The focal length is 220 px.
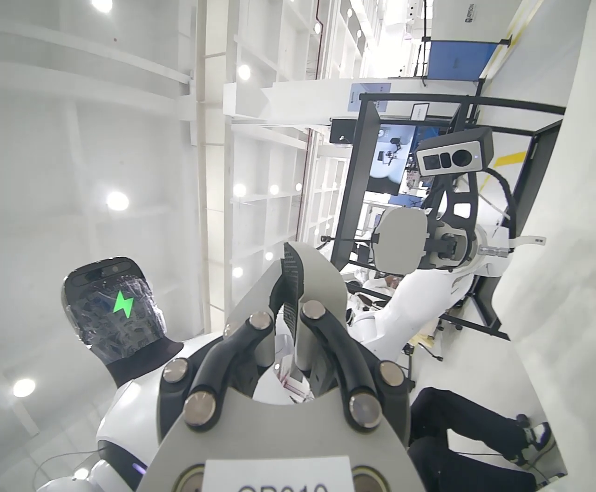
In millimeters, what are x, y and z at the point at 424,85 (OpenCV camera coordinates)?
(2022, -2373, 3092)

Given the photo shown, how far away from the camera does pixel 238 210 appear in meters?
3.869

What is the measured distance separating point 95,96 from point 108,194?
3.471ft

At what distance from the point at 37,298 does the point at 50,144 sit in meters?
1.631

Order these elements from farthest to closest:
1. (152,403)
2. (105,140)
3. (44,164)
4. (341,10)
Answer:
(341,10)
(105,140)
(44,164)
(152,403)

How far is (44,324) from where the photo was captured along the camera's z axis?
243.7 cm

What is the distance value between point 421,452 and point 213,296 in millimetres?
3787

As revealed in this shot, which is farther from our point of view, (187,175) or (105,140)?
(187,175)

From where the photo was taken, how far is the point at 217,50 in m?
2.786

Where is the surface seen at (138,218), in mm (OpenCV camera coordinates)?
(-1950, -375, 2948)

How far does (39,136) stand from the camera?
2016mm

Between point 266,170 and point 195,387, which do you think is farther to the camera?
point 266,170

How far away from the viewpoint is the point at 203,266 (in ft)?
12.583

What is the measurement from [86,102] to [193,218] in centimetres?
184.0

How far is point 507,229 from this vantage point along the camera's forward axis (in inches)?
9.69

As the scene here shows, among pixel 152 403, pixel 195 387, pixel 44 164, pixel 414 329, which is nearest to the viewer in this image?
pixel 195 387

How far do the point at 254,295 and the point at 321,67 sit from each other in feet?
17.909

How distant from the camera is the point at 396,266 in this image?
0.665 feet

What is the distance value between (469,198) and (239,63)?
393.5cm

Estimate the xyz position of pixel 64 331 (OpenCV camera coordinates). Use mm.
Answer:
(-2650, 1002, 2622)

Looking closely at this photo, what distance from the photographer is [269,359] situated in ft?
0.286

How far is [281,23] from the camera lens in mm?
3454

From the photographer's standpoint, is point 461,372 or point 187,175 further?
point 187,175
